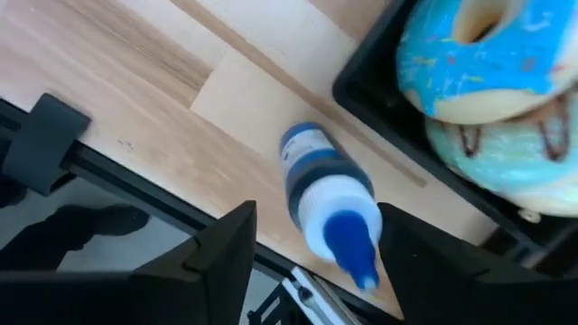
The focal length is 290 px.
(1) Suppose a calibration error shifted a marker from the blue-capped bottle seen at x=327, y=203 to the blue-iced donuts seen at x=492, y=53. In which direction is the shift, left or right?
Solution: right
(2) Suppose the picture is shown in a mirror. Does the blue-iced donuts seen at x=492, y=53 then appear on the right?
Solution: no
